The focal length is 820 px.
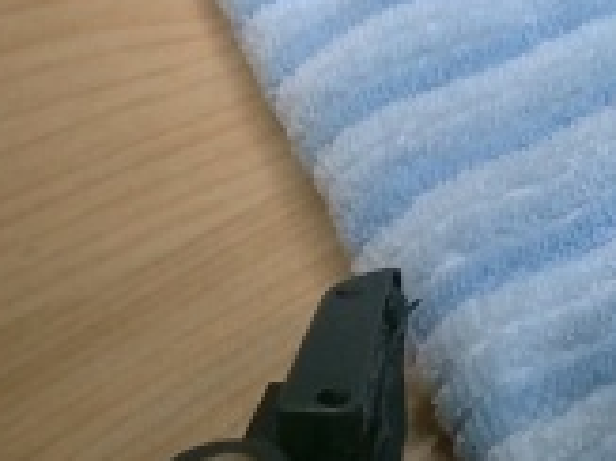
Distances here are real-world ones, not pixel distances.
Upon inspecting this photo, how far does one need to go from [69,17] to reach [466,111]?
0.296 feet

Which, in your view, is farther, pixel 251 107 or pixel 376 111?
pixel 251 107

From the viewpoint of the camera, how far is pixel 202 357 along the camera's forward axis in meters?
0.125

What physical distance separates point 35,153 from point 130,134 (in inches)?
0.64

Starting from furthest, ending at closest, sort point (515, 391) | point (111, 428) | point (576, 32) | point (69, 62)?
point (69, 62) → point (576, 32) → point (111, 428) → point (515, 391)

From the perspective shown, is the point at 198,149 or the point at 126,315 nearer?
the point at 126,315

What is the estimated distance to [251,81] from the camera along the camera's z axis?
161 mm

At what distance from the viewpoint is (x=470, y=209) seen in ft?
0.363

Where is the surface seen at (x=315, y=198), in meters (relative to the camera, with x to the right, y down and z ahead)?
(0.002, -0.005, 0.142)

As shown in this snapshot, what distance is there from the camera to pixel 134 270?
13.6 centimetres

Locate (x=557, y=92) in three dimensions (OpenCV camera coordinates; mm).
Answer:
(40, -22, 129)

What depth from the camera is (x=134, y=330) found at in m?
0.129

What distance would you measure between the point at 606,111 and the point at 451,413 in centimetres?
5.5

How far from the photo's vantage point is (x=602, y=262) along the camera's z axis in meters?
0.105

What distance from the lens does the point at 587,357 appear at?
9.6 cm

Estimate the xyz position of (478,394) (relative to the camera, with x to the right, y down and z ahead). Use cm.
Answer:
(2.0, 2.0, 9.5)

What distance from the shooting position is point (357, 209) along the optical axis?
0.395 ft

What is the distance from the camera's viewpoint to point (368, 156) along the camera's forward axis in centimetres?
12.4

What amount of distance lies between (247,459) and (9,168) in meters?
0.099

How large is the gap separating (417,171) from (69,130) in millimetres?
70

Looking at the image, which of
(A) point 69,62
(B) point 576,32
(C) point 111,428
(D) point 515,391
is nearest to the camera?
(D) point 515,391

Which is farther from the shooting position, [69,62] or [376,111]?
[69,62]
